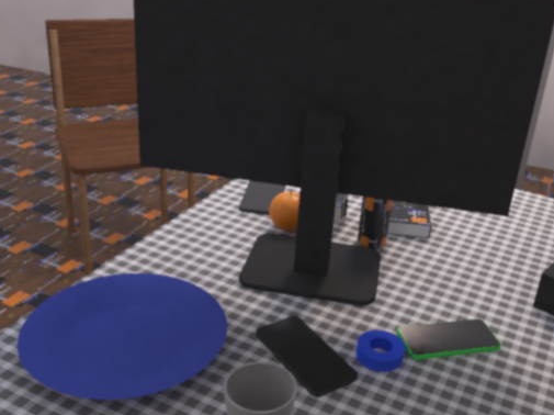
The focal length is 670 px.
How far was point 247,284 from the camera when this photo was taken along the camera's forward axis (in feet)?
3.442

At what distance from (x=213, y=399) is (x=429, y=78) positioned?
0.520 meters

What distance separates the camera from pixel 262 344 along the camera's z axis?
3.067ft

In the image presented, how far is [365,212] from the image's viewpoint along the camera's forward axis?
115.3 centimetres

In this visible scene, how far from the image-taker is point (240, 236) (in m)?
1.197

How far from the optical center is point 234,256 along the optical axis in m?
1.137

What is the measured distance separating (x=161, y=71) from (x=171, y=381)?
0.452 m

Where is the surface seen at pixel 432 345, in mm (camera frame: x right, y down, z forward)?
(221, 195, 935)

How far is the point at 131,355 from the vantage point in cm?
89.8

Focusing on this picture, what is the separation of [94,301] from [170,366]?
0.181 metres

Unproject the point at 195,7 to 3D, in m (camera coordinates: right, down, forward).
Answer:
(-0.114, -0.283, 0.953)

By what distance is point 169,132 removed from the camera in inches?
41.28

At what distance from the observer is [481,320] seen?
994 millimetres

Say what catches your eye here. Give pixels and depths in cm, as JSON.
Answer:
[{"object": "monitor", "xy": [336, 81], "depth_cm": 95.8}, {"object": "phone", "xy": [306, 356], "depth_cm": 90.3}]

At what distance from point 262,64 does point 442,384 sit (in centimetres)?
51.3
